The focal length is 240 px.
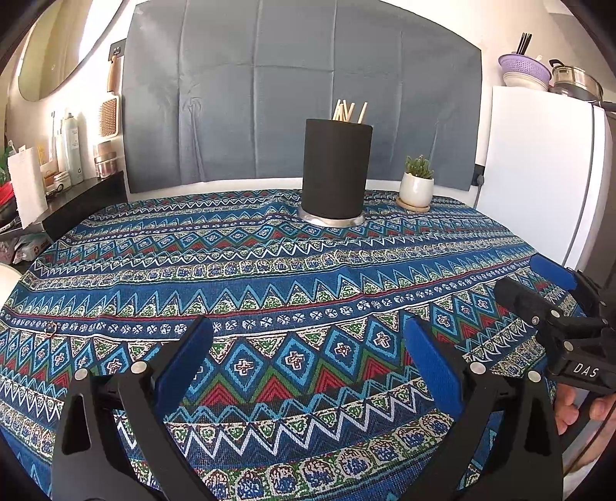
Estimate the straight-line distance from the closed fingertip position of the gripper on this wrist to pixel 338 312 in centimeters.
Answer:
8.3

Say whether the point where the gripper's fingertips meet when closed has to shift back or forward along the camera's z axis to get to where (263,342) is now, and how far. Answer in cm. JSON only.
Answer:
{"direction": "forward", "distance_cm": 4.1}

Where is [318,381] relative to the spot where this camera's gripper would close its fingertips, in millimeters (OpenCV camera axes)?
(8, 54, 14)

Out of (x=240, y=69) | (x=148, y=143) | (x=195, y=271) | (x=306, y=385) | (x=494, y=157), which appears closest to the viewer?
(x=306, y=385)

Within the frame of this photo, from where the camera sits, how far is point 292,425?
0.11 m

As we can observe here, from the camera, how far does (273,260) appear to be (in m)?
0.27

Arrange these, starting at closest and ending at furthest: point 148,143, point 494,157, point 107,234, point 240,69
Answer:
point 107,234 < point 240,69 < point 148,143 < point 494,157

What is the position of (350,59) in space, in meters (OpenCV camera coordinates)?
(0.116, -0.516, 0.477)

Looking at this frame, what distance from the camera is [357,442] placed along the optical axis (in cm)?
10.3

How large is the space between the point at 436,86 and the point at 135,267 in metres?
0.88

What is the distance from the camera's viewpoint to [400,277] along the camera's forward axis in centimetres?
25.8

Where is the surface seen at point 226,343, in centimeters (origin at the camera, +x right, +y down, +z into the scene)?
(-6.2, 7.1, 16.7)

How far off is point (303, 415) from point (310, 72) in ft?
2.19

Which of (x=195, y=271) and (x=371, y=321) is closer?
(x=371, y=321)

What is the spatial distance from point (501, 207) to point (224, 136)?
3.180ft

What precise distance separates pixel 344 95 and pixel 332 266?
0.51 m

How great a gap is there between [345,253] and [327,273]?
0.05 metres

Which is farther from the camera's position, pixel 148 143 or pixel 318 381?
pixel 148 143

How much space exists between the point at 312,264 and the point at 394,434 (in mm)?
199

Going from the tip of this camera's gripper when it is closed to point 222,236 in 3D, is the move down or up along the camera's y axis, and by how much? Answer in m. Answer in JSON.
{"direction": "up", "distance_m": 0.055}

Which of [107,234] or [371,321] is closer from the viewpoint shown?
[371,321]

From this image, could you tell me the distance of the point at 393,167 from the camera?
0.66 meters

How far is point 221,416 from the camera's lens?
0.11 metres

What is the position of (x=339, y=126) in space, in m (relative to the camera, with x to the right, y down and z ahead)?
(0.046, -0.176, 0.299)

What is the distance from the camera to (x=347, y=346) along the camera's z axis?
0.566ft

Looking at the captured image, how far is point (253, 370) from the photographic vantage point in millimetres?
148

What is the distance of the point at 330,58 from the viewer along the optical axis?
1.543 feet
